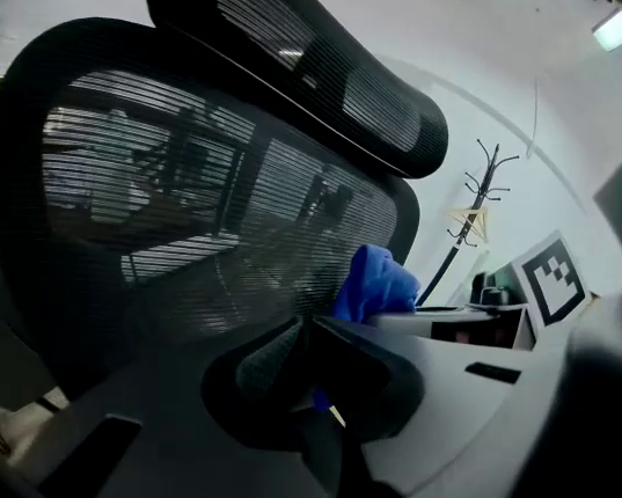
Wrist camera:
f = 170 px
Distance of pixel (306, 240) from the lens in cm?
19.8cm
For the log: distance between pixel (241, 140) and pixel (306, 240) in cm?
12.1cm
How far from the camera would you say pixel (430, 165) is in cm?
21.3cm
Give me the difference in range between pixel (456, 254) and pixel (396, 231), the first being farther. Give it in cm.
80.2cm
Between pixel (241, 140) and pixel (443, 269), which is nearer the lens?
pixel (241, 140)
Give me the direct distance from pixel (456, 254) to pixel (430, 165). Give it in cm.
129.2cm
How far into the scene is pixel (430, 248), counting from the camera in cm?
122.7cm
